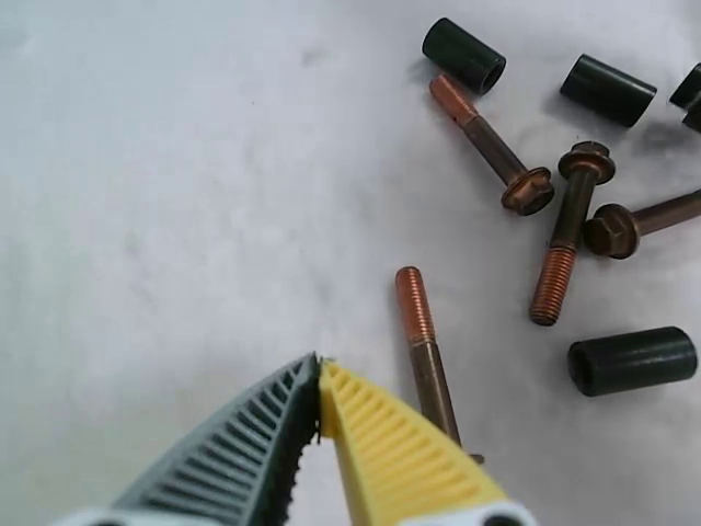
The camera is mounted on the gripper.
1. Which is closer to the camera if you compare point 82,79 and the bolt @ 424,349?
the bolt @ 424,349
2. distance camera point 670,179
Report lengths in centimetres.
approx. 20.4 centimetres
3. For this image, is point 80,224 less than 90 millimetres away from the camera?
no
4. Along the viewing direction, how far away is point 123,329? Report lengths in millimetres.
approx. 194 millimetres
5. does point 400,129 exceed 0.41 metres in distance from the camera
no
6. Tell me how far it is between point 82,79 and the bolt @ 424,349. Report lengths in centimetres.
approx. 21.7 centimetres
